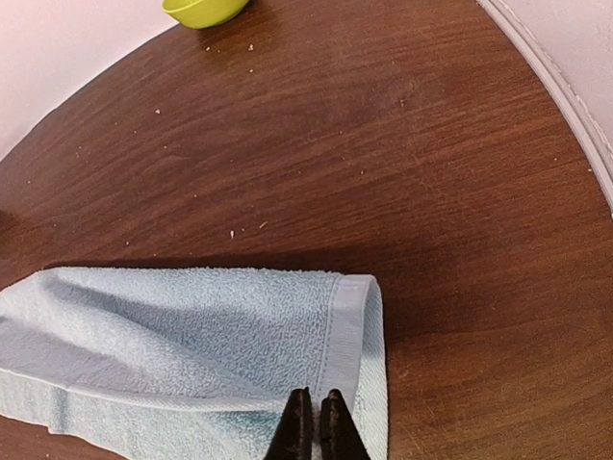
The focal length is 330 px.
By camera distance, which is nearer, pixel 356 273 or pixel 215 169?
pixel 356 273

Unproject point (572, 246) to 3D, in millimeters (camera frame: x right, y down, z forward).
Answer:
(157, 10, 148)

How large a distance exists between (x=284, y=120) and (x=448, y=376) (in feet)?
0.669

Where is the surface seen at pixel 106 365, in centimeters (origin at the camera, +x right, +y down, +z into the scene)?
(-15.5, 10.4, 20.5)

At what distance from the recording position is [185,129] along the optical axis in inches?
10.56

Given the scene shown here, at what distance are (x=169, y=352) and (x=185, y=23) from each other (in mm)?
324

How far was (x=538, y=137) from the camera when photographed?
17.2cm

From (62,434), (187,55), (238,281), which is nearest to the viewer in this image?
(238,281)

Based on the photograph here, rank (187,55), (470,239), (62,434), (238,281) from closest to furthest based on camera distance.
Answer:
(470,239) → (238,281) → (62,434) → (187,55)

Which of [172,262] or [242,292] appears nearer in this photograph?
[242,292]

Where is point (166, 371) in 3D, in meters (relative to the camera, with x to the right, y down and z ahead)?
(-0.092, 0.093, 0.187)

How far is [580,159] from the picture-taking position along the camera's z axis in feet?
0.521

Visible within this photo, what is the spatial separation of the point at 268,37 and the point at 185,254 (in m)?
0.216

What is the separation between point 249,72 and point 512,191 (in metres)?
0.232

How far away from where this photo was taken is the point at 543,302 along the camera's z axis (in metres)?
0.146

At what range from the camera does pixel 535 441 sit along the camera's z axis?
4.84 inches

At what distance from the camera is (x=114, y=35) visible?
352mm

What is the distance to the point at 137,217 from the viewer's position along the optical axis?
254 millimetres

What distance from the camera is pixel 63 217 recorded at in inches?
11.74

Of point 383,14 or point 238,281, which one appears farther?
point 383,14

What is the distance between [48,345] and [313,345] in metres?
0.270

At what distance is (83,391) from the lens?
0.201m

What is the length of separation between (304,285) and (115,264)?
175 millimetres
